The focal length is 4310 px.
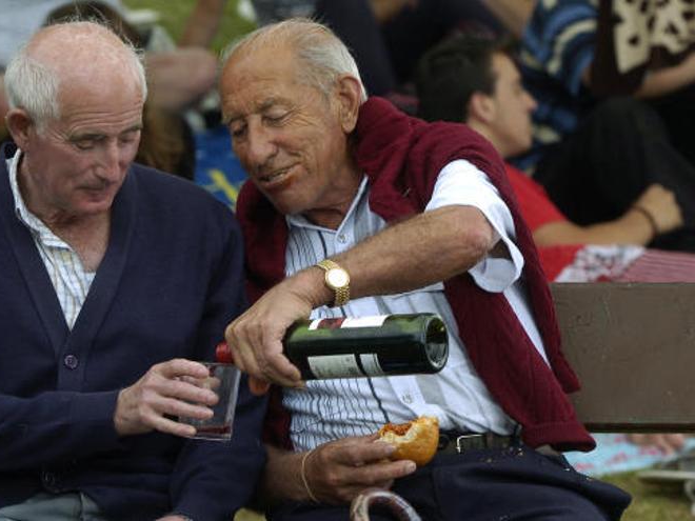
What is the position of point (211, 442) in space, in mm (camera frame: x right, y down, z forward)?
(-297, 397, 9390)

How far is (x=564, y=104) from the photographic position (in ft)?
54.4

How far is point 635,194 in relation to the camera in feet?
51.9

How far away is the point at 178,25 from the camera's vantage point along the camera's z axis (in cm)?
1737

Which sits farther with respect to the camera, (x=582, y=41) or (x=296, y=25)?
(x=582, y=41)

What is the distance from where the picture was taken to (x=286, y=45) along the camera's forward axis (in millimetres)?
9804

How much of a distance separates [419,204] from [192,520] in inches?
36.6

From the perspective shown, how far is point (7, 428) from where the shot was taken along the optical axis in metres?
9.06

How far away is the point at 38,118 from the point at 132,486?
834mm

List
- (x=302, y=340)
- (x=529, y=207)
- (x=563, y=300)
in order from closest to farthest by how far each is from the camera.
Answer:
(x=302, y=340) < (x=563, y=300) < (x=529, y=207)

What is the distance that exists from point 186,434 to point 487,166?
3.61 feet

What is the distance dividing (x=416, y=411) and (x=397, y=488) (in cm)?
18

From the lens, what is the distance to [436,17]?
17.2 meters

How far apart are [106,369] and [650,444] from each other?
230 inches

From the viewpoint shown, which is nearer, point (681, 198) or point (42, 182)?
point (42, 182)

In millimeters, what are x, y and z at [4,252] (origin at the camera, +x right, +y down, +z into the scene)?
(-748, -18, 9388)

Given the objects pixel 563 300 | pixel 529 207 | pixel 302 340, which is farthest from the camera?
pixel 529 207

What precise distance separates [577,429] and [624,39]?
22.1 feet

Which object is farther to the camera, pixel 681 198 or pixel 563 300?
pixel 681 198

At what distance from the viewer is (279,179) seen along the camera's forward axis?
9734 mm

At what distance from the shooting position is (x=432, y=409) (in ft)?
31.1

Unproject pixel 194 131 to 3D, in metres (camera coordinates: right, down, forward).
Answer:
(-0.59, -0.50, 16.50)

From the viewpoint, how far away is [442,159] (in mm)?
9516
